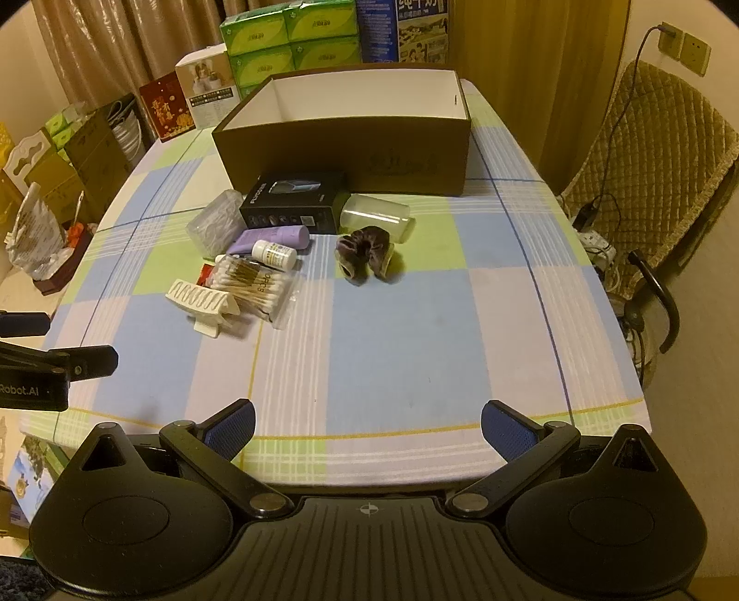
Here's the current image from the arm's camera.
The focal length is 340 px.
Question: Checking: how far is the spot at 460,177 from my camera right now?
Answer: 41.7 centimetres

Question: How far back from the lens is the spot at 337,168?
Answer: 42.8 centimetres

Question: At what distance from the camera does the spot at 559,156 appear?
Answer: 90.1 centimetres

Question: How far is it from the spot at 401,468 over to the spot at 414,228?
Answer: 28.1 centimetres

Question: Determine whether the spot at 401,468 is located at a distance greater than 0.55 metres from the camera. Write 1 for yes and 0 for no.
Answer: 0

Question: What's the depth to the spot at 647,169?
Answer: 59.9 centimetres

